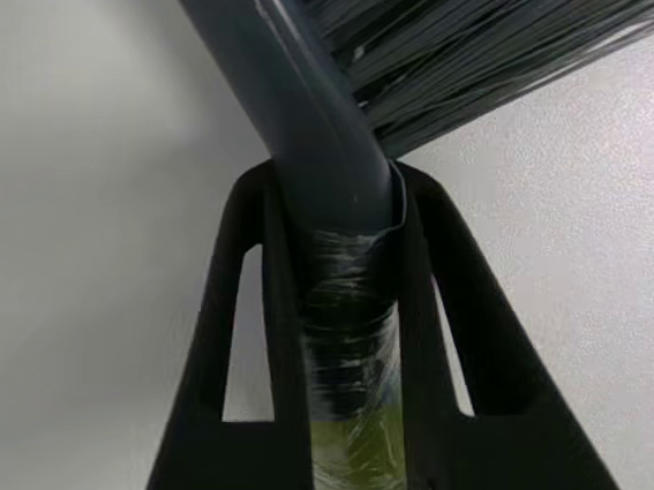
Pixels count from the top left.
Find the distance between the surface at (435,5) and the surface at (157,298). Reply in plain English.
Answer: distance from the surface at (435,5) to the surface at (157,298) is roughly 7.3cm
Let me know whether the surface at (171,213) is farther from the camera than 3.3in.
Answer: Yes.
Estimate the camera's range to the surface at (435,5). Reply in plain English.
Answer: From where the picture was taken, the surface at (435,5) is about 10.8cm away.
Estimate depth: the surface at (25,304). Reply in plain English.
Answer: Relative to the camera, the surface at (25,304) sits at a depth of 14.1cm.
